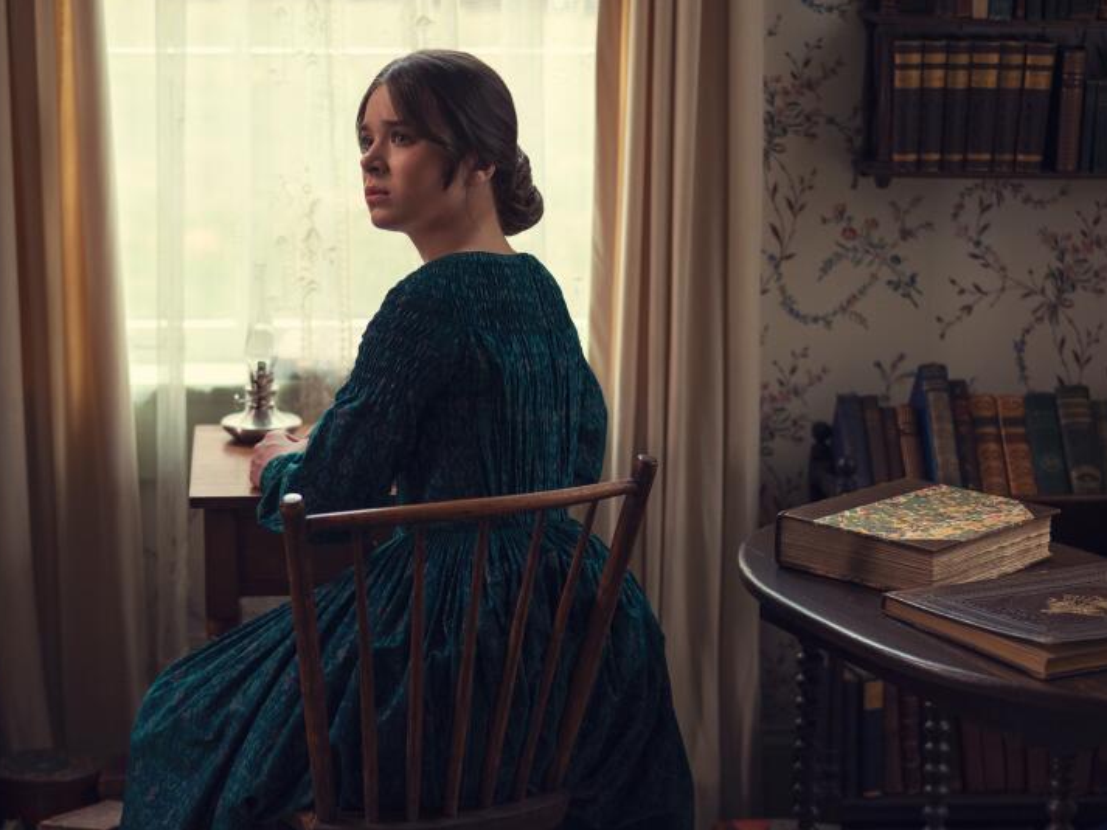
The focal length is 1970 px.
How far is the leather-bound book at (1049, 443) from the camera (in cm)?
335.5
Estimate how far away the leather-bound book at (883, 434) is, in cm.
333.8
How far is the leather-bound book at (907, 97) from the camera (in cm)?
321.5
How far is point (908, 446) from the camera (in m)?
3.332
